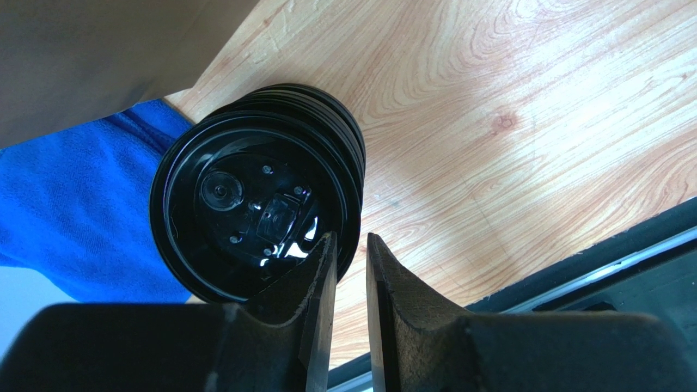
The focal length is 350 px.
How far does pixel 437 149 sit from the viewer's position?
0.235m

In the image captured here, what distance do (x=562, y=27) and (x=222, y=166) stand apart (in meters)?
0.199

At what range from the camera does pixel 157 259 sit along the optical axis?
0.254 metres

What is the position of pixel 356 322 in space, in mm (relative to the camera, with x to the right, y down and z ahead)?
(3, 105, 303)

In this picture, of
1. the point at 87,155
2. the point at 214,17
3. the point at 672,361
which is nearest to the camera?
the point at 672,361

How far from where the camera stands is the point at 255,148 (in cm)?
14.6

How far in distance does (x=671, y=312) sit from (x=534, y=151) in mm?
174

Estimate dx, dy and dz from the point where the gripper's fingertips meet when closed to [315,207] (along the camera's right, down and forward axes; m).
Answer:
(-0.016, -0.016, 0.003)

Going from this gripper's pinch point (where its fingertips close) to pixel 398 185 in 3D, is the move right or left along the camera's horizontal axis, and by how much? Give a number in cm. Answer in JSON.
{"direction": "right", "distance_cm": 3.2}

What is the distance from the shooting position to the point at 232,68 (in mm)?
224

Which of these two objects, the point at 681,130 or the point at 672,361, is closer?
the point at 672,361

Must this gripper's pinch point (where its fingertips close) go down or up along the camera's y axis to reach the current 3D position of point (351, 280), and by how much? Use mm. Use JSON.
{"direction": "down", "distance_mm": 46}

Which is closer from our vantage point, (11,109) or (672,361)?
(672,361)

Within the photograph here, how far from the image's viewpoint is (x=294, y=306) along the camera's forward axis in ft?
0.250

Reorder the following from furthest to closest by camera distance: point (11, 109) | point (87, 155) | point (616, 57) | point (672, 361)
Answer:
point (87, 155)
point (616, 57)
point (11, 109)
point (672, 361)

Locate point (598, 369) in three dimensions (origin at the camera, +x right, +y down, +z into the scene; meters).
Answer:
(0.021, 0.015, 0.030)

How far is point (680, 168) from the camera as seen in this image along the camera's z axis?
8.86 inches

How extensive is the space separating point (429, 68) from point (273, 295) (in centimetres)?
17.8

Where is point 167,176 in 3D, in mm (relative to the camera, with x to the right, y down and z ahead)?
(-74, -9, 141)

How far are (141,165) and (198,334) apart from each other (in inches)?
9.00

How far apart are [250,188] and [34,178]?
0.178 metres

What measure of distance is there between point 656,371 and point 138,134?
0.267 metres

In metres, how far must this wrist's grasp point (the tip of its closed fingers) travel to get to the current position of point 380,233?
0.117

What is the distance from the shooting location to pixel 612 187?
234mm

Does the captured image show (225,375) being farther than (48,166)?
No

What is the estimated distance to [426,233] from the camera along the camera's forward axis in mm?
262

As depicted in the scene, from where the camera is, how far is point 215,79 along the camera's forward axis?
228 mm
